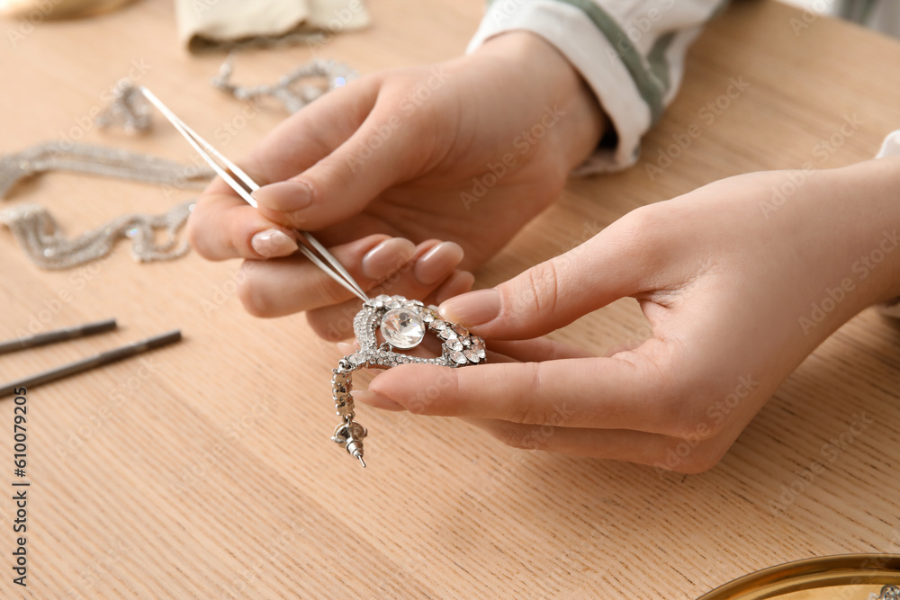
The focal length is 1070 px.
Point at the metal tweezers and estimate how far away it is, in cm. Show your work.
Location: (248, 188)
Opposite edges: (140, 87), (365, 300)
Apparent size = sqrt((365 - 140)^2 + (300 - 87)^2) = 310 px
Actual size: about 9.5 cm
Distance = focal length * actual size / apparent size = 1070 * 9.5 / 310 = 32.8 cm
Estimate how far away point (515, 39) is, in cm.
36.7
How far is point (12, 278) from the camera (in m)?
0.354
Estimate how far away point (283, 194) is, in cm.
30.6
